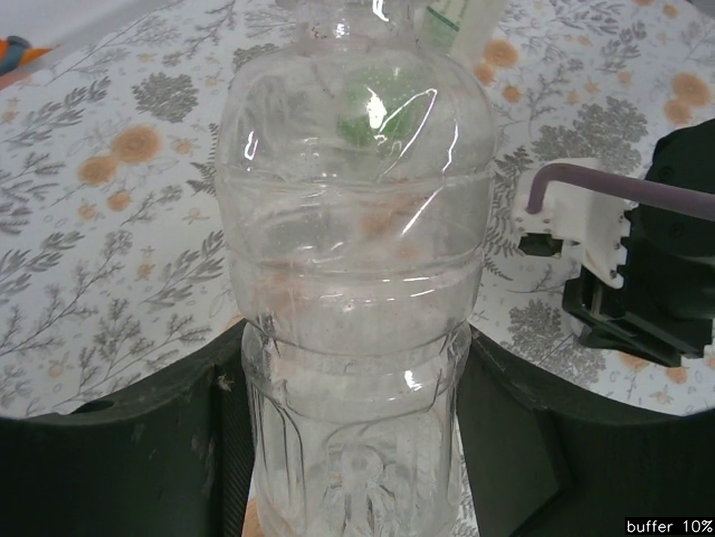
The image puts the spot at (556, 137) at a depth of 446 millimetres.
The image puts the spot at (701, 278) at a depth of 235 millimetres.
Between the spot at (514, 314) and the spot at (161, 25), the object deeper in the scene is the spot at (161, 25).
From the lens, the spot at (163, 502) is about 74 millimetres away.
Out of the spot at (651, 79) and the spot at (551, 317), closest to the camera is the spot at (551, 317).
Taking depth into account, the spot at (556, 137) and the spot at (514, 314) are 201 millimetres apart.
